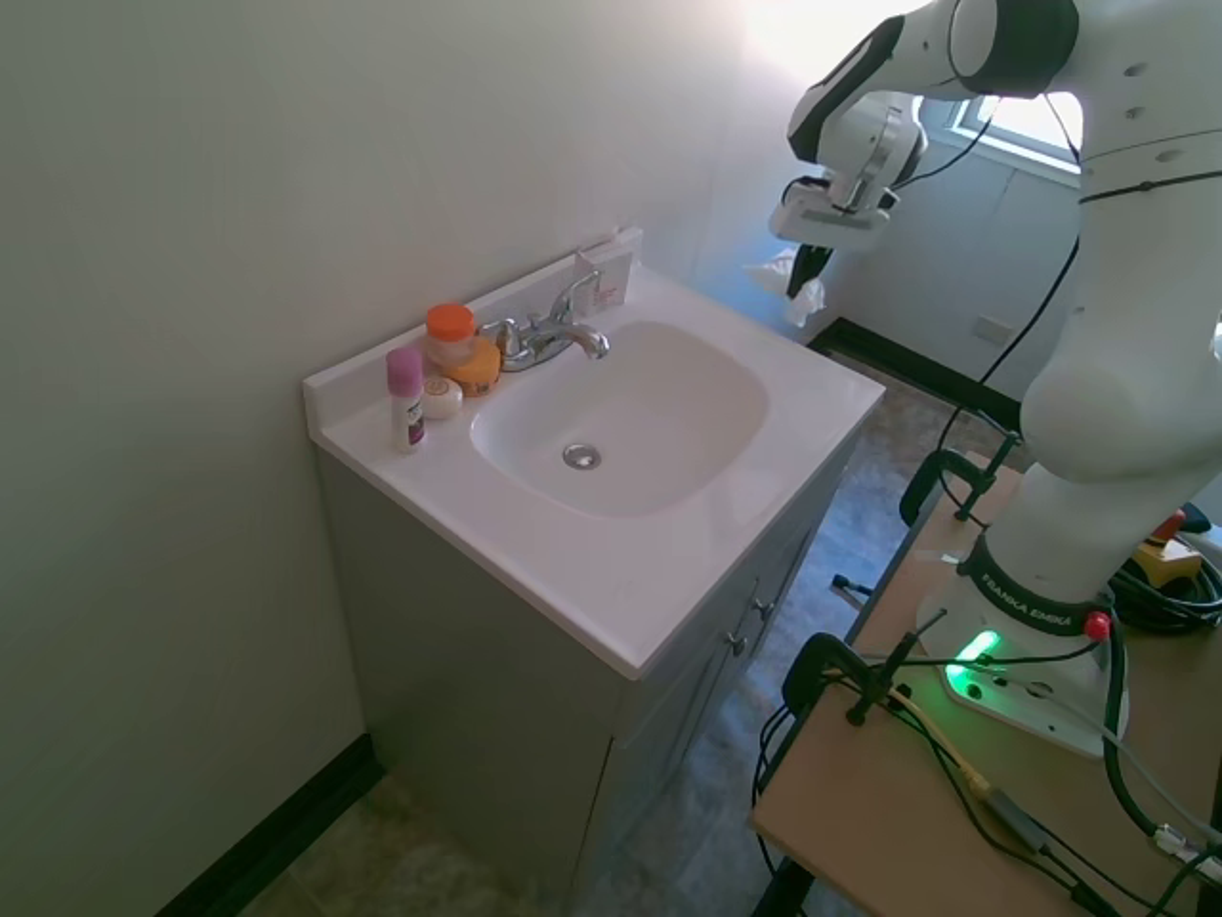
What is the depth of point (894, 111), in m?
0.975
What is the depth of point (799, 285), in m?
1.223
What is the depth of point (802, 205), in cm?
111.3
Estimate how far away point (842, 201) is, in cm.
110.6
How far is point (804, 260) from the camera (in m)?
1.192
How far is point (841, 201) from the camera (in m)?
1.107
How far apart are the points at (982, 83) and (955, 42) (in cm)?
5.4
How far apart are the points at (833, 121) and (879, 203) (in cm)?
23.1
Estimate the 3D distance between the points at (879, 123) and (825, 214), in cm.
18.6
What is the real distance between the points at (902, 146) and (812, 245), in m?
0.226
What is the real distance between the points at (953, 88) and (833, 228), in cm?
36.1
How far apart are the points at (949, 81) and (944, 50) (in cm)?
3.4
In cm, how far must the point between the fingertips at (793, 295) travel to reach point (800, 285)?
2.6
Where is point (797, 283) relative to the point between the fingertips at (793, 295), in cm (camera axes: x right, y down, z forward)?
-0.1, -1.3, -2.8
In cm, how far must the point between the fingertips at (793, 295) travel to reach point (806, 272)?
4.9
